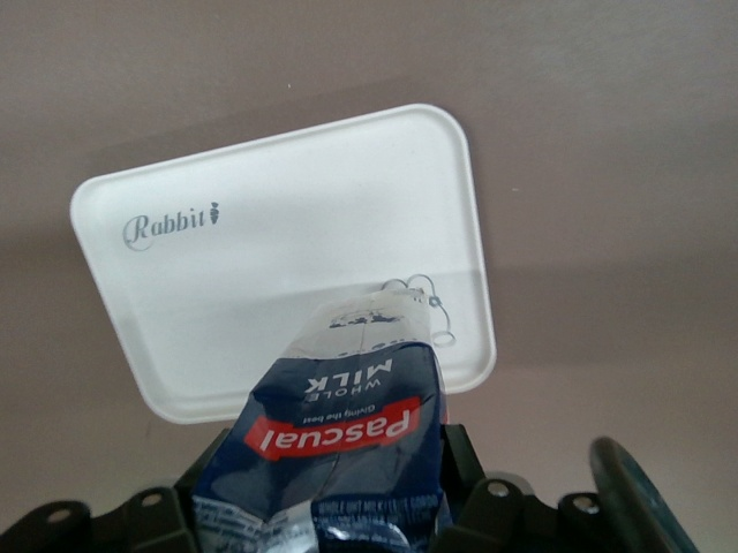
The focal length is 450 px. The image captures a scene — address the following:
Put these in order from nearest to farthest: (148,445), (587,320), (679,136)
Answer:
(679,136) < (587,320) < (148,445)

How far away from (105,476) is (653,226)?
53.3cm

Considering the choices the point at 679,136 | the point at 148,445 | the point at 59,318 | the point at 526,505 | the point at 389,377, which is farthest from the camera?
the point at 148,445

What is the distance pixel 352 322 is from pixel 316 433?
0.302ft

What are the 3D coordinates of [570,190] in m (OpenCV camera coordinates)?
(0.138, -0.061, 0.310)

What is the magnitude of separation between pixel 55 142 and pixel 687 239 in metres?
0.47

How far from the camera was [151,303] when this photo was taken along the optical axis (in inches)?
14.31

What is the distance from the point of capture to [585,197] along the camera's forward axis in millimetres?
310

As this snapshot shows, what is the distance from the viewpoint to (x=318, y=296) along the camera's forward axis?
13.68 inches

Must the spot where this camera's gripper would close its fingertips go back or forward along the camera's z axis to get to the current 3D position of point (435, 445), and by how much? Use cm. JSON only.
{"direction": "back", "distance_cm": 4.3}

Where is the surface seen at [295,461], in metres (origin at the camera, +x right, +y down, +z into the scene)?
(-0.020, 0.049, 0.118)

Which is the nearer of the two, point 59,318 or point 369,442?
point 369,442

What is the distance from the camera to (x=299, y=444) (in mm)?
124

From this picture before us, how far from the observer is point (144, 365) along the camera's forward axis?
38.2cm

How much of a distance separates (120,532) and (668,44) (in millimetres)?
363

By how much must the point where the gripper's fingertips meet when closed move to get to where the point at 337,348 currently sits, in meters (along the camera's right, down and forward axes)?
(-0.003, -0.031, 0.021)

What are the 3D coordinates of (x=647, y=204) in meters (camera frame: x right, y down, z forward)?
(0.191, -0.051, 0.307)

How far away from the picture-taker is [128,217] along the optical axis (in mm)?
342

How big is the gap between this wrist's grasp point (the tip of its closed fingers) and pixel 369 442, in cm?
4.7

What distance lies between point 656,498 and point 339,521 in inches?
2.76

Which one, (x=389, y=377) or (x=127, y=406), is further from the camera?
(x=127, y=406)

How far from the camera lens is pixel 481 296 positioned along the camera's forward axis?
335 mm

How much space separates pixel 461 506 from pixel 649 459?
0.34 metres

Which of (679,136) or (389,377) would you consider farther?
(679,136)

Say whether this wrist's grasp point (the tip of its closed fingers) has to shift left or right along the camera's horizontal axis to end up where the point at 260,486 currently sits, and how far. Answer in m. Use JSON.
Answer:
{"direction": "left", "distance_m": 0.017}

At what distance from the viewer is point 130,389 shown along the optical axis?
15.73 inches

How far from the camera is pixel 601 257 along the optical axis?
322 millimetres
